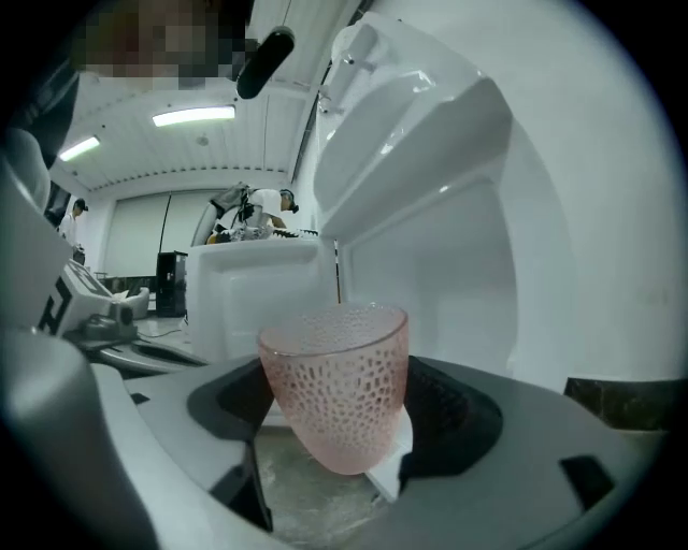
(1) depth from camera for the point at (410, 222)
Solution: 16.0 cm.
(2) Give a pixel on the cup, and its distance along the optical axis in cm.
Solution: (339, 382), 5.8 cm
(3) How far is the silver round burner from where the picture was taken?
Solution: Not visible.
(4) For my depth test, please say which of the point at (478, 211) and the point at (283, 234) is the farther object.
Solution: The point at (283, 234).
